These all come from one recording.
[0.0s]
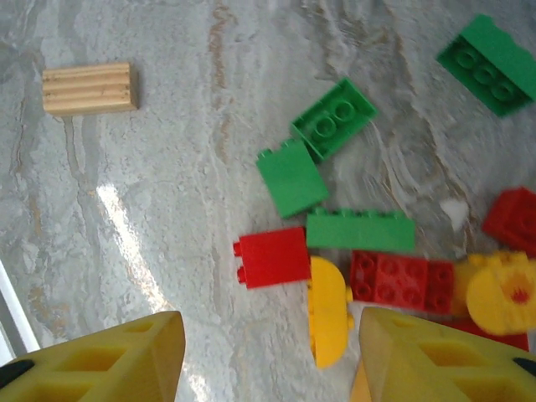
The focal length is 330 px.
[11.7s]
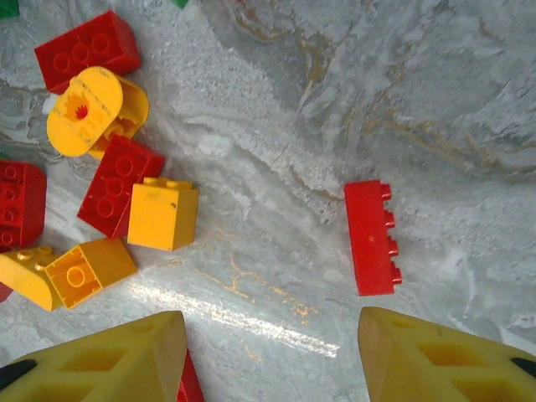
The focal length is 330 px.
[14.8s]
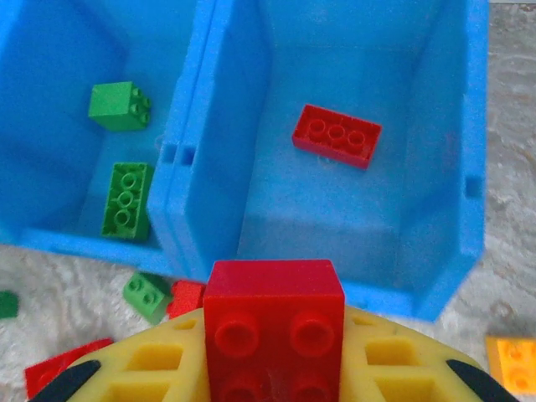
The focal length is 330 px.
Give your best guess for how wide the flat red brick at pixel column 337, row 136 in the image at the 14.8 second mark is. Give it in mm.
37 millimeters
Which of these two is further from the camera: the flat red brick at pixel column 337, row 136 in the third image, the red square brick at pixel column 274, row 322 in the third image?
The flat red brick
